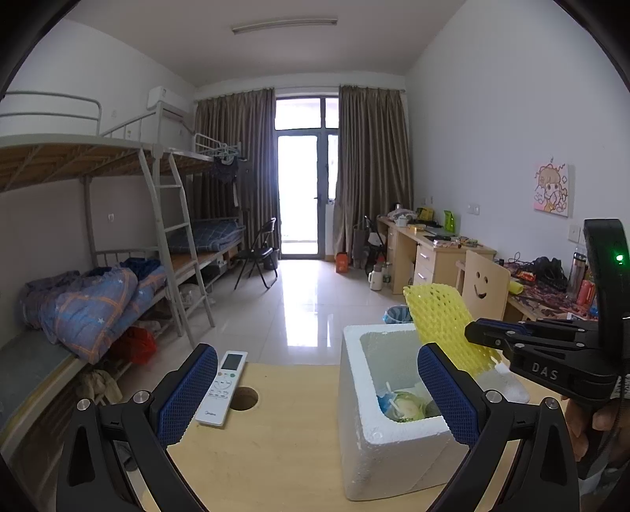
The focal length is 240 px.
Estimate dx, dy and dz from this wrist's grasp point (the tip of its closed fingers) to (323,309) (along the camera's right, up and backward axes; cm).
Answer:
(6.5, -29.8, -212.1)

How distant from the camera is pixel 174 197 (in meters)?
2.930

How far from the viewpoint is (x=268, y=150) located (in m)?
3.158

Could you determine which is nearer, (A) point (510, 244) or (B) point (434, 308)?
(B) point (434, 308)

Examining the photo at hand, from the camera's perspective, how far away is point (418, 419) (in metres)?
0.233

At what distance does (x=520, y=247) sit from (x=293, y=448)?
1.699m

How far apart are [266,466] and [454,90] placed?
289.7 cm

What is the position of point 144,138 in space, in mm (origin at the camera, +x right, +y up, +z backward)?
(-2088, 1650, -2036)

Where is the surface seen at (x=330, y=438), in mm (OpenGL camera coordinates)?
(19, -239, -294)

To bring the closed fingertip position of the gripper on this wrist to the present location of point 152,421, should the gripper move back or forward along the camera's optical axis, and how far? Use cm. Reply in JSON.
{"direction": "back", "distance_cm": 7.5}

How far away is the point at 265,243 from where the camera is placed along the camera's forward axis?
3.013 meters

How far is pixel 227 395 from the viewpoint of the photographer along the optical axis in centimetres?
34.7

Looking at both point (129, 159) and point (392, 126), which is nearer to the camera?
point (129, 159)

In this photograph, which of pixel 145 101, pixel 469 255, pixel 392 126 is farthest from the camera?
pixel 392 126

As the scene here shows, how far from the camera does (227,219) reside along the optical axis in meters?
3.299

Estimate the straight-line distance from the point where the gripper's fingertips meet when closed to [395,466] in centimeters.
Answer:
14.9

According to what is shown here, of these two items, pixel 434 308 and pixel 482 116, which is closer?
pixel 434 308

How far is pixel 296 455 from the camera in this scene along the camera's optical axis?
26.4 centimetres

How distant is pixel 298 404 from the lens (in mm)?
360

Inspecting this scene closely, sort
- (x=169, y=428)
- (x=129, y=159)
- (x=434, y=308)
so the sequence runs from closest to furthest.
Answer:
1. (x=169, y=428)
2. (x=434, y=308)
3. (x=129, y=159)

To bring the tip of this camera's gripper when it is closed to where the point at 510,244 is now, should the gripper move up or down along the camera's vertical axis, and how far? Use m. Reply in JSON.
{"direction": "up", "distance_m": 0.239}

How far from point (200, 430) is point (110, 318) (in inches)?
38.44

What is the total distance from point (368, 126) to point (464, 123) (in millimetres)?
1685

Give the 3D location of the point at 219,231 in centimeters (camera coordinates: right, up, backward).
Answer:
(-126.6, 55.8, -296.0)

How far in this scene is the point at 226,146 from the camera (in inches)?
98.18

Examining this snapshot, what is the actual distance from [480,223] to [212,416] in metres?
2.137

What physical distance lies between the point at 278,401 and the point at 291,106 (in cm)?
391.8
